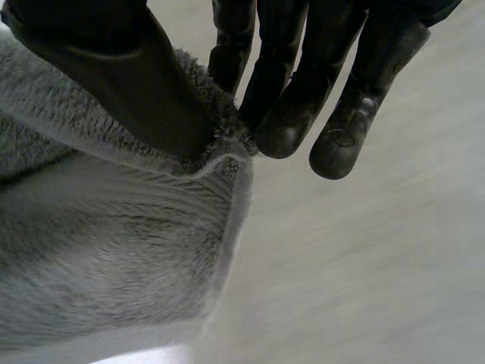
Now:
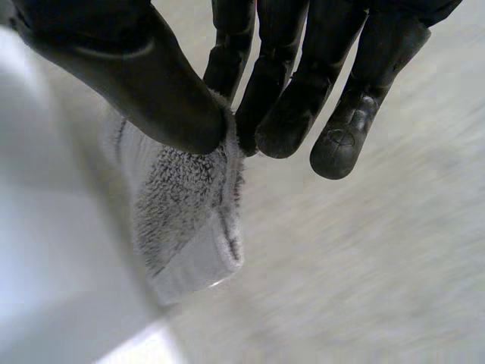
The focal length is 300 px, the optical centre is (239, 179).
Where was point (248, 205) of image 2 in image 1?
[258, 207]
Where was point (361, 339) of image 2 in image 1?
[334, 348]
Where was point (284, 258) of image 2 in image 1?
[280, 261]
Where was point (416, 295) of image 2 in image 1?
[392, 322]
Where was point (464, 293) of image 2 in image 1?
[438, 330]
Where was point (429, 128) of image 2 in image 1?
[442, 172]
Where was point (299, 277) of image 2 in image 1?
[290, 281]
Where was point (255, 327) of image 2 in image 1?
[242, 315]
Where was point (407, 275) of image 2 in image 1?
[388, 302]
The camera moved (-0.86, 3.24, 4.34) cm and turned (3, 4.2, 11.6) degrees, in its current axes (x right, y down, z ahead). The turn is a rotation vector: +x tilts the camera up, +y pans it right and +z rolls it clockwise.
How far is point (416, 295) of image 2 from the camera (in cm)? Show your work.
Match in image 1: (392, 322)
Lens distortion: small
With the camera's turn undone = (392, 322) rotated by (-3, -4.2, -11.6) degrees = (395, 304)
Shift in x = 395 - 416 = -21 px
Pixels from centre = 395 - 239 = 156 px
Depth = (focal length * move right - pixels from centre * move ahead) / shift = (300 * (-0.86) - 156 * 4.34) / (-21) = (-258 - 677.04) / (-21) = -935.04 / (-21) = 44.5 cm
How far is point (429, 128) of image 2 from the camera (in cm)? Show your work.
Match in image 1: (442, 172)
Lens distortion: small
With the camera's turn undone = (442, 172) rotated by (-3, -4.2, -11.6) degrees = (407, 151)
Shift in y = 151 - 128 = 23 px
Pixels from centre = 151 - 179 = -28 px
Depth = (focal length * move down - pixels from centre * move ahead) / shift = (300 * 3.24 - (-28) * 4.34) / 23 = (972 - (-121.52)) / 23 = 1093.52 / 23 = 47.5 cm
